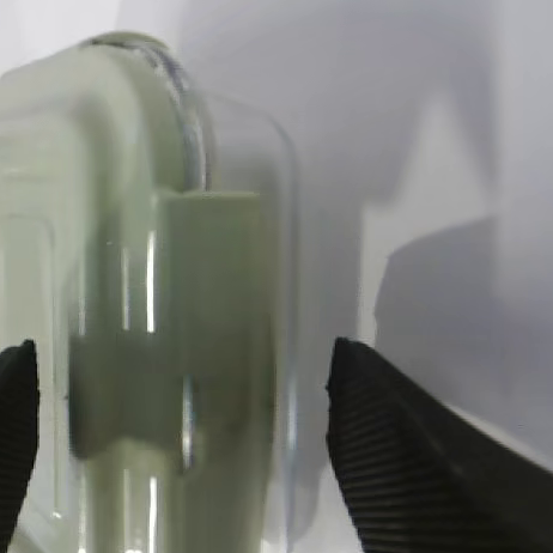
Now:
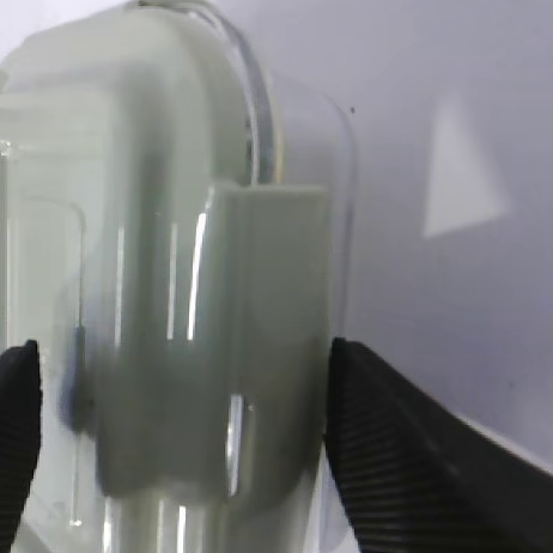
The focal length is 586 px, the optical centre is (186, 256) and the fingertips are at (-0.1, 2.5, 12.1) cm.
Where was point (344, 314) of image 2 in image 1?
[296, 311]
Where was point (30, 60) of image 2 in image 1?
[4, 95]
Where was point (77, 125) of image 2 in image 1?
[42, 150]
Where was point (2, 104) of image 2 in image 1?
out of view
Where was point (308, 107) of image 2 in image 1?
[247, 123]
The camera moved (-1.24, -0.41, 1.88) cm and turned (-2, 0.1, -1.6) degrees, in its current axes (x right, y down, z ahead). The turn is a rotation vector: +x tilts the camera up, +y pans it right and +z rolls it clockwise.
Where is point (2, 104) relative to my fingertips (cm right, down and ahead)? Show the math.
Same point in image 1: out of view, so can't triangulate
Depth ≈ 13.2 cm
Right of the camera = (x - centre x) * depth / focal length = (2 - 186) * 13.2 / 586 = -4.1 cm
Down from the camera = (y - centre y) * depth / focal length = (104 - 256) * 13.2 / 586 = -3.4 cm
From the fingertips = (right, down, depth) - fingertips = (-4.1, -3.4, 13.2) - (-0.1, 2.5, 12.1) = (-4.0, -5.9, 1.1) cm
Between the fingers? no
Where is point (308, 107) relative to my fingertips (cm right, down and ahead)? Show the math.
Same point in image 1: (247, 123)
Lens distortion: small
With the camera's turn undone = (247, 123) rotated by (2, -0.1, 1.6) degrees = (250, 103)
Parallax in x = 250 - 308 = -58 px
Pixels from centre = 250 - 186 = 64 px
Depth = (focal length * move right - pixels from centre * move ahead) / parallax = (586 * (-1.24) - 64 * 1.88) / (-58) = (-726.64 - 120.32) / (-58) = -846.96 / (-58) = 14.6 cm
Right of the camera = (x - centre x) * depth / focal length = (308 - 186) * 14.6 / 586 = 3.0 cm
Down from the camera = (y - centre y) * depth / focal length = (107 - 256) * 14.6 / 586 = -3.7 cm
From the fingertips = (right, down, depth) - fingertips = (3.0, -3.7, 14.6) - (-0.1, 2.5, 12.1) = (3.1, -6.2, 2.5) cm
Between the fingers? no
